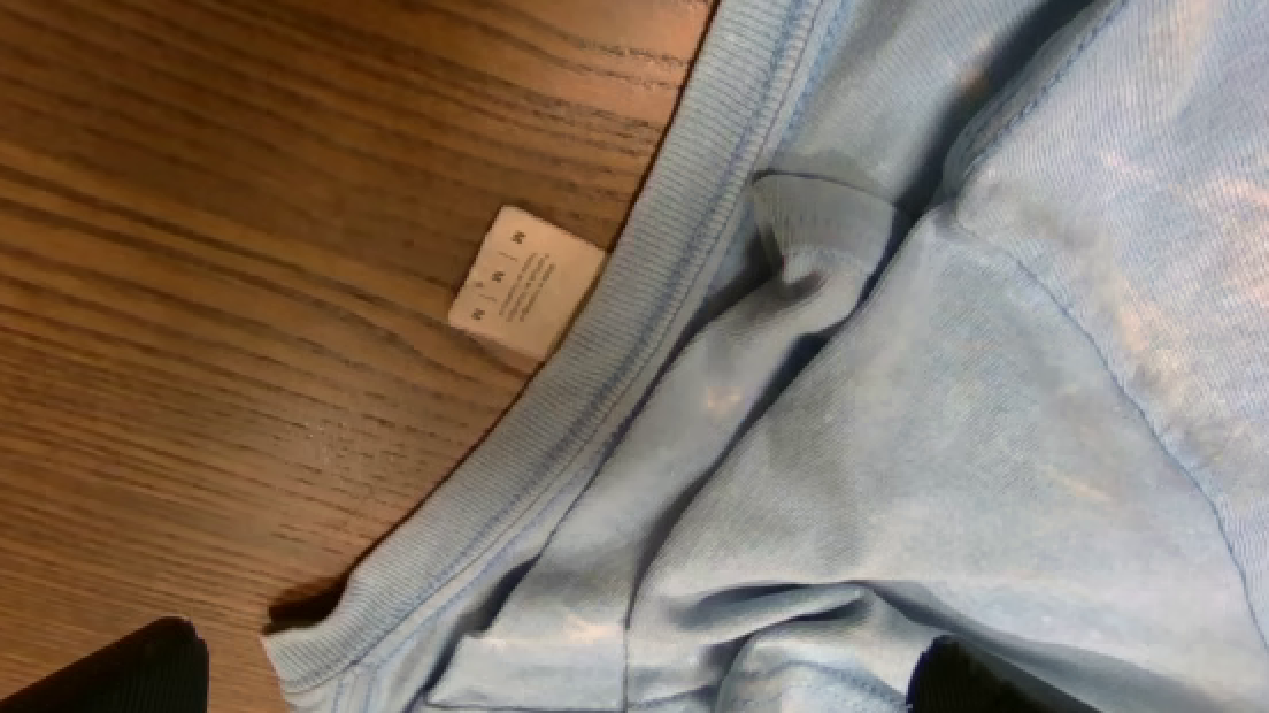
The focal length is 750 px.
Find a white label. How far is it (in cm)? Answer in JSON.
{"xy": [539, 265], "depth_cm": 14.6}
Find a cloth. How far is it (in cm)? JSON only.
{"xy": [900, 419], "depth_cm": 14.5}
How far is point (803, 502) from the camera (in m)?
0.16
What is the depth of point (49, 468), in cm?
16.5
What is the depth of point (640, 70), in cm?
13.1
